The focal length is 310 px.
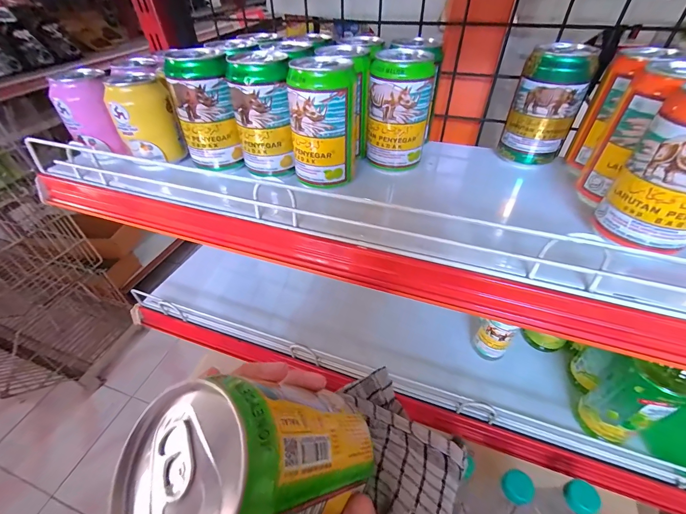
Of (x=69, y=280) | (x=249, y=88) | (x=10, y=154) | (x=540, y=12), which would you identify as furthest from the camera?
(x=69, y=280)

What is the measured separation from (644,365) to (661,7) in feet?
1.22

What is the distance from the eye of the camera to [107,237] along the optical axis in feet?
3.87

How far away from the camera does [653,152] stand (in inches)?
8.64

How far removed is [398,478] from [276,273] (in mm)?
484

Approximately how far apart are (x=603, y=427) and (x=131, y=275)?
1.46m

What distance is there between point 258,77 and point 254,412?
28.8 cm

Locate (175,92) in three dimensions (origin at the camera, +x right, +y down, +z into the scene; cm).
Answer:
(-16.5, -16.3, 30.8)

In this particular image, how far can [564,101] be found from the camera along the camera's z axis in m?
0.31

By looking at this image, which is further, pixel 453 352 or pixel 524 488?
pixel 453 352

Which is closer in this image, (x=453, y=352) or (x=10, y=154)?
(x=453, y=352)

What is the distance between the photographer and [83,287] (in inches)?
41.73

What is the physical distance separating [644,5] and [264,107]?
0.42m

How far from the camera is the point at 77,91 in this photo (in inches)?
13.38

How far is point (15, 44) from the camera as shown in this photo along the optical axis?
3.036 feet

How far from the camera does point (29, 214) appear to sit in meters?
1.04

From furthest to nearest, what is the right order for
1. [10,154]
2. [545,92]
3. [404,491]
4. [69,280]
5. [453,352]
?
1. [69,280]
2. [10,154]
3. [453,352]
4. [545,92]
5. [404,491]

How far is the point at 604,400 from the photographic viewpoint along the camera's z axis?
0.35 m

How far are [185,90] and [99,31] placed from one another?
1.47 metres

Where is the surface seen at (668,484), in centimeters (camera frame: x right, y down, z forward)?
(36.6, 25.6, 35.1)

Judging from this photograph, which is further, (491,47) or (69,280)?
(69,280)

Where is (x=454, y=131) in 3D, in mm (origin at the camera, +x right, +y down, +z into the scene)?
(161, -181, 449)

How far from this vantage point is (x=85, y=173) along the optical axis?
361 mm
